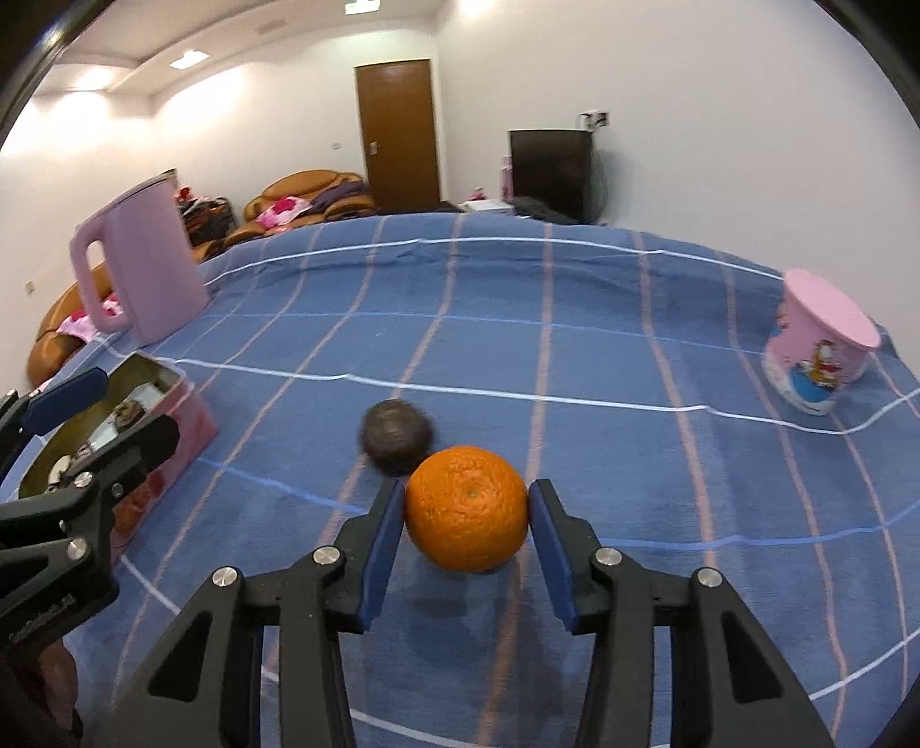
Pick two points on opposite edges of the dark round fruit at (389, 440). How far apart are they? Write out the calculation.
True span ≈ 3.7 cm
Edges: (369, 460), (422, 410)
Apparent span = √((422 − 369)² + (460 − 410)²) = 73 px
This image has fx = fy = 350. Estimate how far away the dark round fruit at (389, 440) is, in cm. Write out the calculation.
Depth = focal length × true span ÷ apparent span = 350 × 3.7 ÷ 73 = 17.7 cm
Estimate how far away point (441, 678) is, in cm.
10.0
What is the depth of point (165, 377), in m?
0.214
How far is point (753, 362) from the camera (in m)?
0.227
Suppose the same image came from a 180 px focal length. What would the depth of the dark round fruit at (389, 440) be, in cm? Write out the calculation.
Depth = focal length × true span ÷ apparent span = 180 × 3.7 ÷ 73 = 9.1 cm
